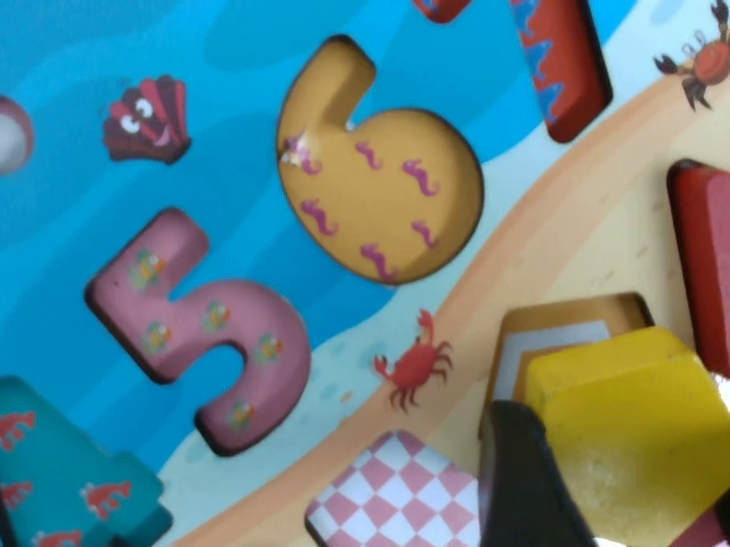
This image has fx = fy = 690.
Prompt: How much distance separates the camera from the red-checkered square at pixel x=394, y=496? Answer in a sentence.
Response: Its depth is about 126mm.

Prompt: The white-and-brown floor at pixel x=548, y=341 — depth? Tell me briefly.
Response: Approximately 120mm.

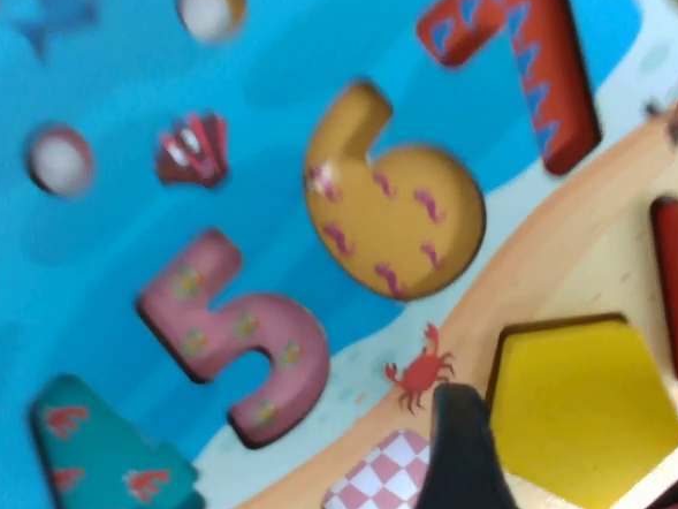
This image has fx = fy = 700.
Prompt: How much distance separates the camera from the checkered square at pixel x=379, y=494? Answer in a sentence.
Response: Its depth is about 143mm.

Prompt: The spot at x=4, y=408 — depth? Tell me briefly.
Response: Approximately 137mm.

